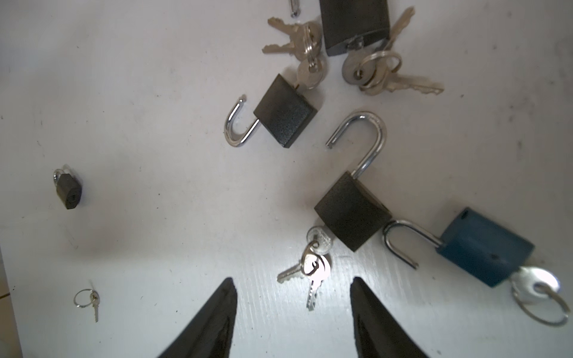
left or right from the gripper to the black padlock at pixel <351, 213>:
Right
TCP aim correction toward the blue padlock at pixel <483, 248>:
Right: 8.4 centimetres / up: 2.1 centimetres
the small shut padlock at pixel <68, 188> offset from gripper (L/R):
Left: 27.0 centimetres
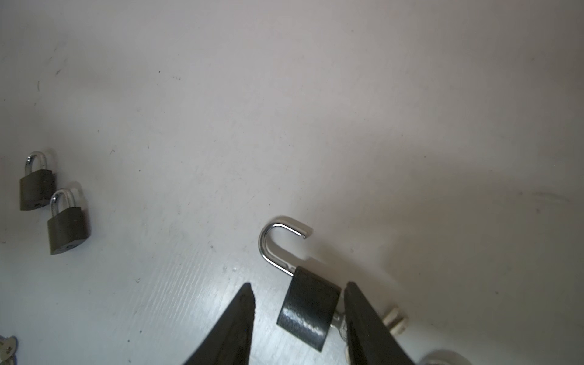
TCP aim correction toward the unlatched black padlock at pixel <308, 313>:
Right: 0.6 centimetres / down: 2.9 centimetres
